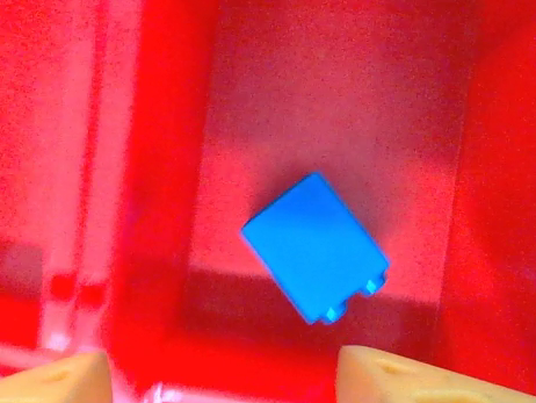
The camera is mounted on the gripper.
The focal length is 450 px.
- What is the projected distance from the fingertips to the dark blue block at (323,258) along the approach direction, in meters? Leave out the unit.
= 0.052
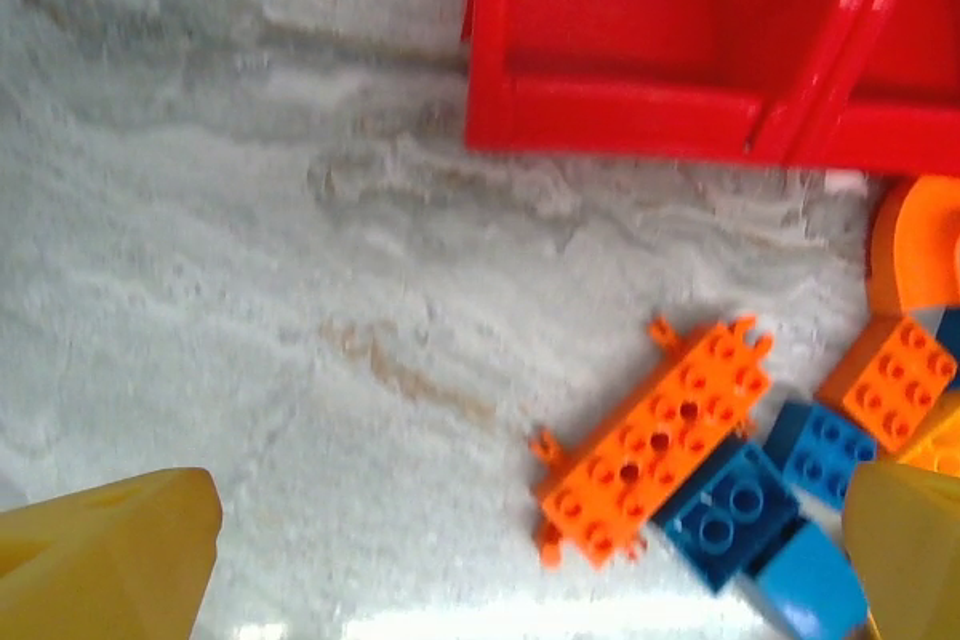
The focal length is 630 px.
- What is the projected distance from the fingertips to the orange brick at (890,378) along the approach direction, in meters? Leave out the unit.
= 0.135
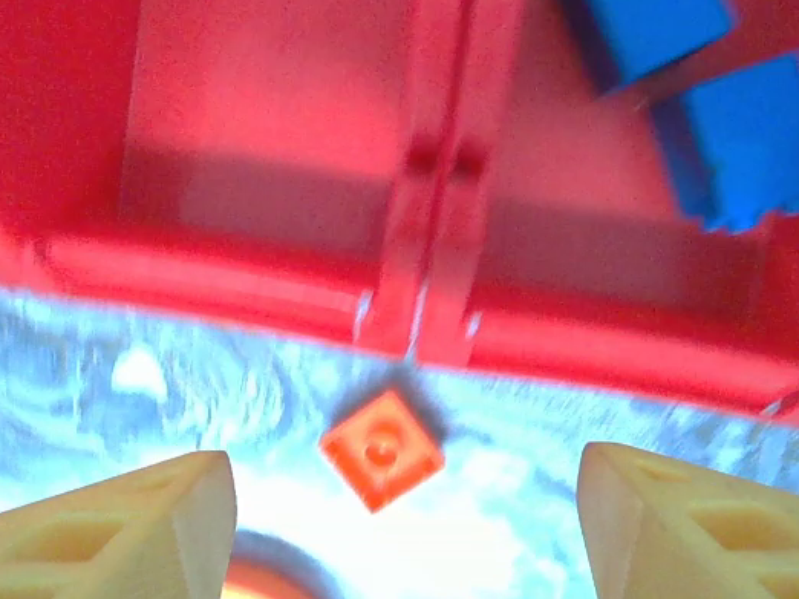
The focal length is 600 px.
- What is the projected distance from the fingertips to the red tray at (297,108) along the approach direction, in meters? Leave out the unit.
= 0.135
